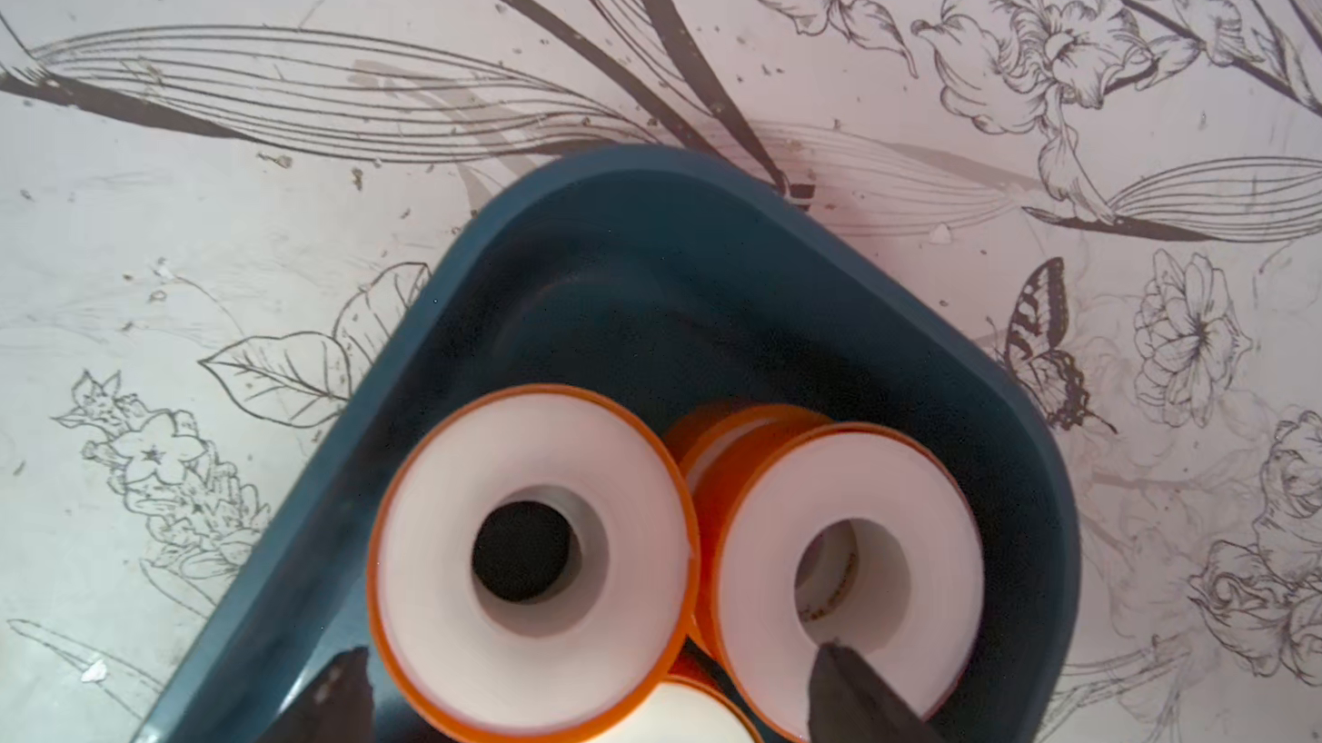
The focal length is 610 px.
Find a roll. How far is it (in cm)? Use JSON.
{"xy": [521, 677], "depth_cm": 13.2}
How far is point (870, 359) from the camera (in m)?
0.17
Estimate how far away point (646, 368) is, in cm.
19.3
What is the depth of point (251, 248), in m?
0.18
